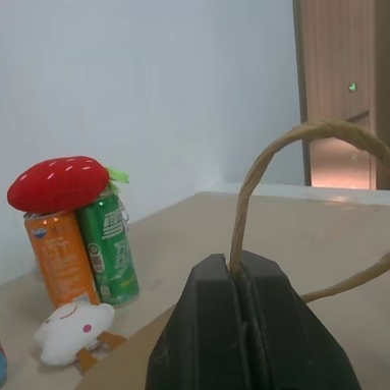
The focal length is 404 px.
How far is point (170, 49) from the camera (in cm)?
85.2
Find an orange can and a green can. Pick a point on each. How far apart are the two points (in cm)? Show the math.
Orange can: at (59, 258), depth ~ 46.5 cm
Green can: at (109, 248), depth ~ 49.7 cm
Difference in the image plane ~ 5.3 cm
Depth difference = 49.7 - 46.5 = 3.2 cm
Total distance = sqrt(difference in the image plane**2 + depth difference**2) = sqrt(5.3**2 + 3.2**2) = 6.2 cm
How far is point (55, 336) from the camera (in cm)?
41.4
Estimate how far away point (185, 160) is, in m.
0.922
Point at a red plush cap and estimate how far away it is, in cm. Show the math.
Pixel: (57, 182)
Edges: (7, 192), (110, 178)
Apparent size = sqrt((110 - 7)**2 + (192 - 178)**2) = 104 px
Real size ~ 11.3 cm
Distance = focal length * real size / apparent size = 404 * 11.3 / 104 = 43.9 cm
